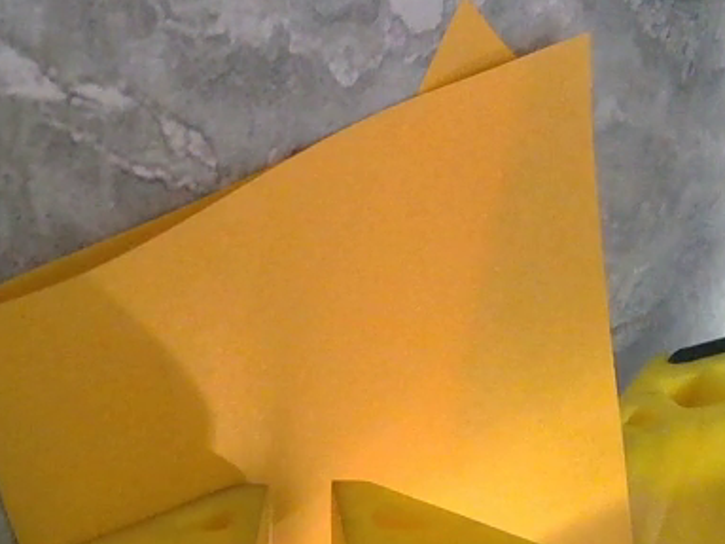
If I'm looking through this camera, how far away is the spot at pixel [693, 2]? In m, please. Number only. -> 0.152
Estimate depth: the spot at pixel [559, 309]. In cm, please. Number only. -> 12.6
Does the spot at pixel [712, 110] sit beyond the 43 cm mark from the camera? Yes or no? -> no
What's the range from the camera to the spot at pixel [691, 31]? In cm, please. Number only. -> 15.5
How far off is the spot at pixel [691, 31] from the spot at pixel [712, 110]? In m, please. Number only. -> 0.030
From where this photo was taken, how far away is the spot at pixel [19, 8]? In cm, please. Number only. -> 5.3
